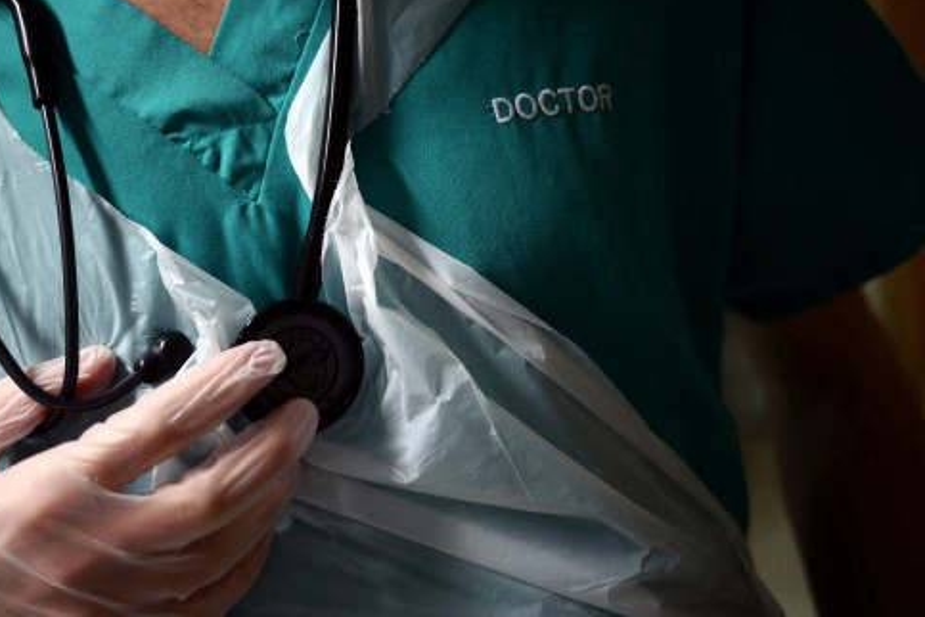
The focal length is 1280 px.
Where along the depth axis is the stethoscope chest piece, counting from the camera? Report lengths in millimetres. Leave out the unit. 437
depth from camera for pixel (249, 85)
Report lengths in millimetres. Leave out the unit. 457
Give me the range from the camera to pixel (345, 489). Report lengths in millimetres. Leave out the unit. 446
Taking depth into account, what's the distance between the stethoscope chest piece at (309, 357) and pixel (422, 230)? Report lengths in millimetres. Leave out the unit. 60
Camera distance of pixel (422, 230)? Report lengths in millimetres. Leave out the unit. 447
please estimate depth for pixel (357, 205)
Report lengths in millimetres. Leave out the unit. 428
